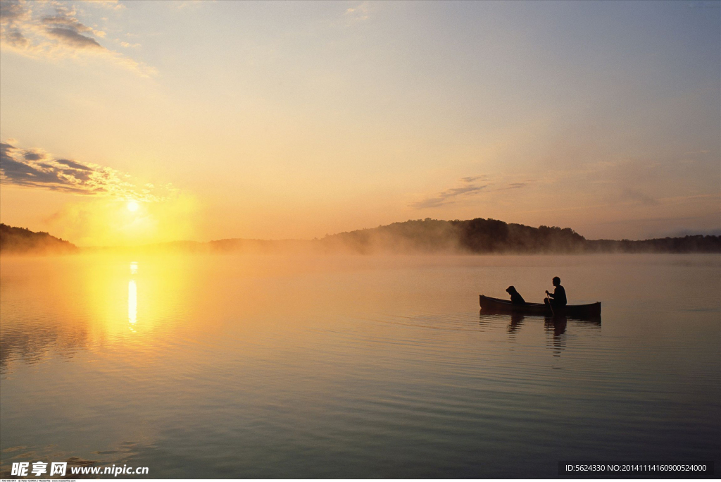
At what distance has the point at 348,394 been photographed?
13.4 metres

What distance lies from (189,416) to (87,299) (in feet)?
137

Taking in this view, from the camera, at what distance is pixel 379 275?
78.7m

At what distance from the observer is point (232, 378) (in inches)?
619

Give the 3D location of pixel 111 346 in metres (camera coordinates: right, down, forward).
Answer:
(-12.54, 5.30, 22.56)

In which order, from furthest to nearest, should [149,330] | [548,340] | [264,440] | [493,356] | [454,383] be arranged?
[149,330]
[548,340]
[493,356]
[454,383]
[264,440]

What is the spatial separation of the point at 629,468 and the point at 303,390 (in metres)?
8.85

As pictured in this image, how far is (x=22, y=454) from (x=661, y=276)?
80.0 meters

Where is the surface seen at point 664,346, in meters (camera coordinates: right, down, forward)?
(13.40, 4.64, 19.75)

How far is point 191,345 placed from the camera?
22062 mm

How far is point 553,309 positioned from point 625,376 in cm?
1318

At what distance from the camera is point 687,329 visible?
78.9ft

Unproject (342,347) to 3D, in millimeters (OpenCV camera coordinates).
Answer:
(-825, 4899, 20562)

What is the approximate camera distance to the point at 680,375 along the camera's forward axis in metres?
14.9

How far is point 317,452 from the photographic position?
9508 millimetres

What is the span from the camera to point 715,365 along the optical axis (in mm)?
16156

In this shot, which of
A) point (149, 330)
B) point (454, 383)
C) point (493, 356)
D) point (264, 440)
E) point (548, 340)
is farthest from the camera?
point (149, 330)

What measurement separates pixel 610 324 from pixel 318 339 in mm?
17209

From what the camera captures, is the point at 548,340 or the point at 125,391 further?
the point at 548,340

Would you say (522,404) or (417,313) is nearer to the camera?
(522,404)

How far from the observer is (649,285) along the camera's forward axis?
53562 millimetres

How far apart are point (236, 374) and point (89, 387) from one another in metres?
4.87

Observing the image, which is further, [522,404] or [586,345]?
[586,345]
